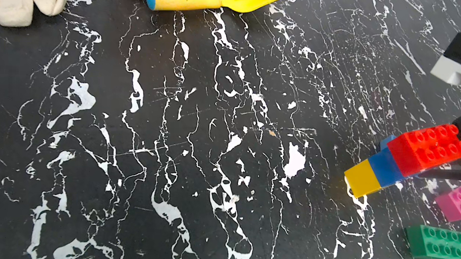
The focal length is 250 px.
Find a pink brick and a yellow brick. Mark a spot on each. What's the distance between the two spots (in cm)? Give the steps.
Pink brick: at (457, 206), depth ~ 30.2 cm
Yellow brick: at (360, 175), depth ~ 27.6 cm
Gap across the image ~ 13.9 cm
Depth gap = 30.2 - 27.6 = 2.6 cm
Straight-line distance = sqrt(gap across the image**2 + depth gap**2) = sqrt(13.9**2 + 2.6**2) = 14.1 cm
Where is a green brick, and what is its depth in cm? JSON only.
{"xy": [437, 244], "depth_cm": 27.2}
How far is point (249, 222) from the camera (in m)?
0.240
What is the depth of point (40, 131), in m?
0.220
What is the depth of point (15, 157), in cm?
20.6
